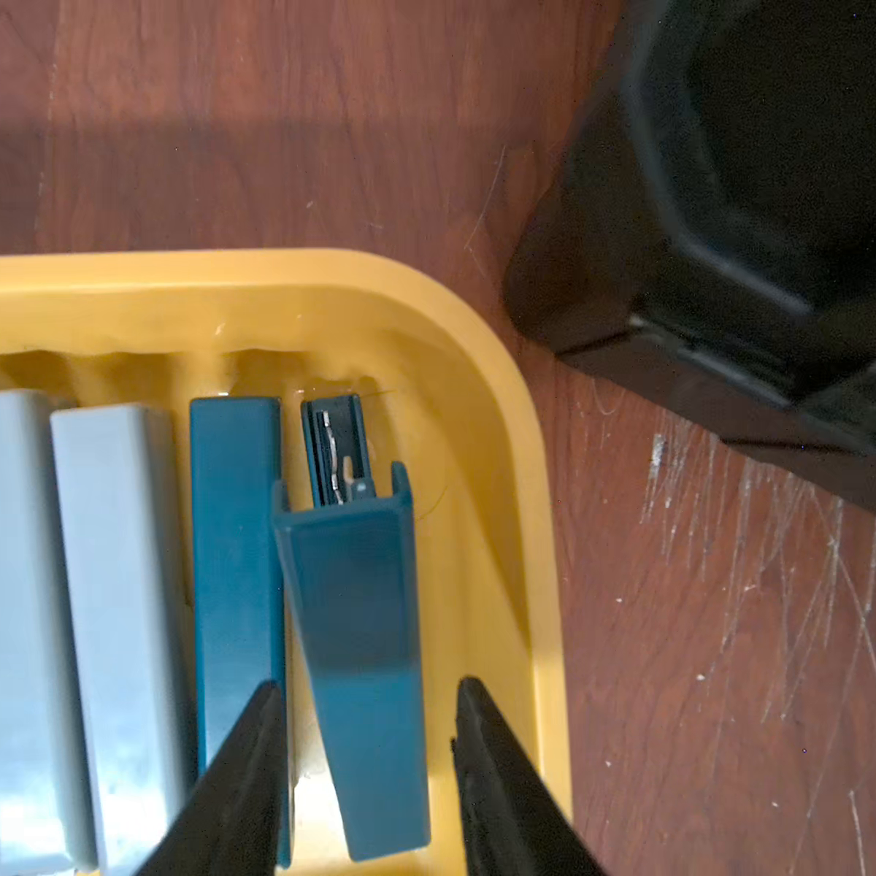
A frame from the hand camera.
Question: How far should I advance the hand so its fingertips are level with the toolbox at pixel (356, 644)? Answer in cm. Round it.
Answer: 2

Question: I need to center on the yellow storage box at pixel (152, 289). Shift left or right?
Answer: left

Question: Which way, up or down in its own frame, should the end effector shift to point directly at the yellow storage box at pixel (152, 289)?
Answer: up

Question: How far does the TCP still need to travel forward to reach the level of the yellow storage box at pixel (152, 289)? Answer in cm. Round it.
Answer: 5

